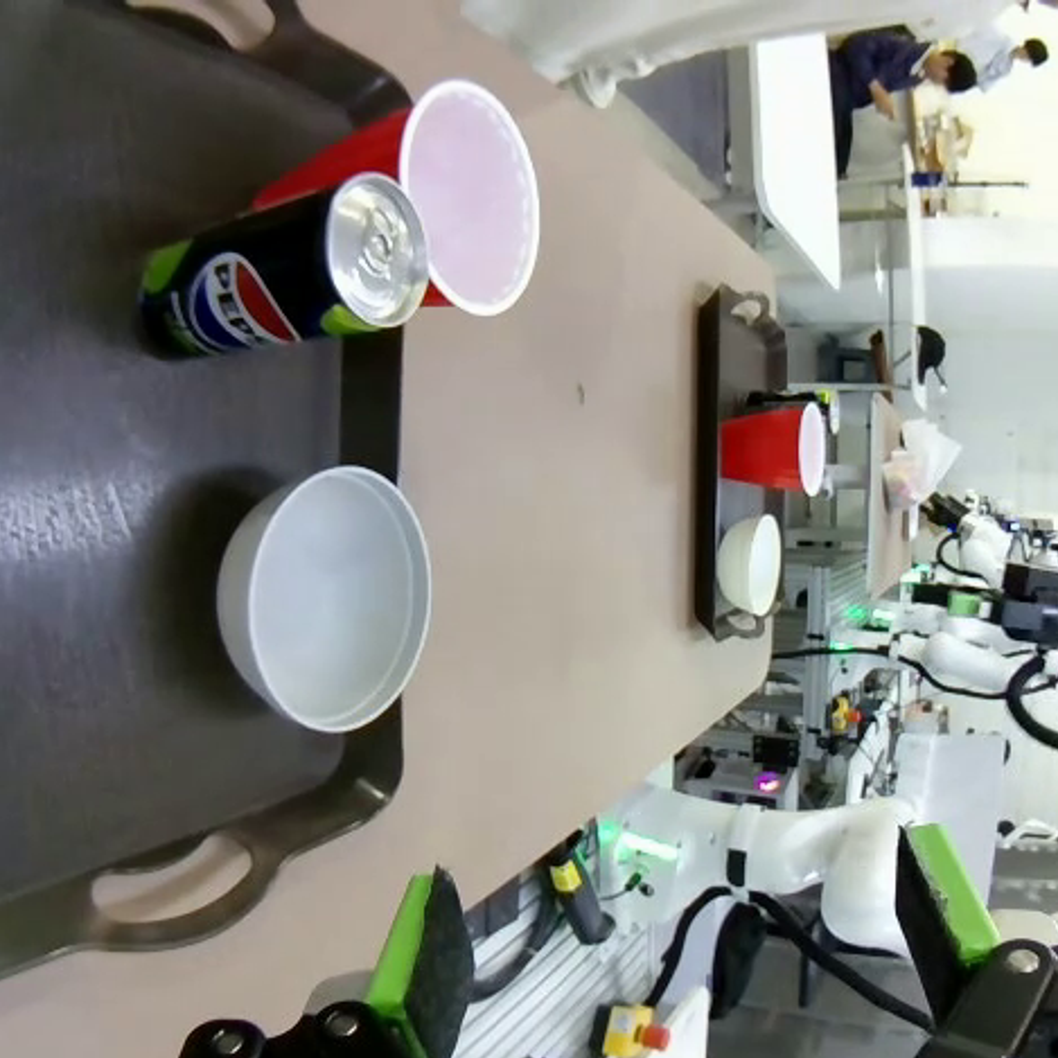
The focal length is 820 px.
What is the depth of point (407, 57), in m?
0.402
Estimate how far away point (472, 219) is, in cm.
33.4
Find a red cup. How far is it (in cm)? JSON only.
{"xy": [772, 450], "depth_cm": 83.0}
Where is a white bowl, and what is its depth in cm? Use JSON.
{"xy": [328, 562], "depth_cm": 36.5}
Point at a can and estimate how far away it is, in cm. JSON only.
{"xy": [328, 265], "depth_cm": 22.5}
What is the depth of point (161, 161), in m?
0.270
